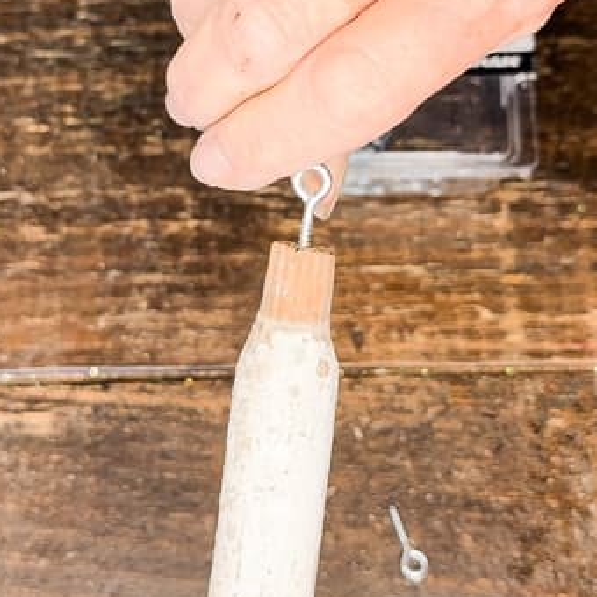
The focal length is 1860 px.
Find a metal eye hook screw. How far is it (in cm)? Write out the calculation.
Location: (408, 552)
Endpoints: (392, 503), (420, 583)
Apparent size = √((420 − 392)² + (583 − 503)²) = 85 px
Real size ≈ 2.1 cm
Distance = focal length × real size ÷ apparent size = 1860 × 2.1 ÷ 85 = 46.0 cm
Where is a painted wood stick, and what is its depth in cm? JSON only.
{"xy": [278, 506], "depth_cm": 36.5}
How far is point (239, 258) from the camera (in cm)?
46.7
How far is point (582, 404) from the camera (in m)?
0.457
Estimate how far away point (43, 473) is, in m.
0.458
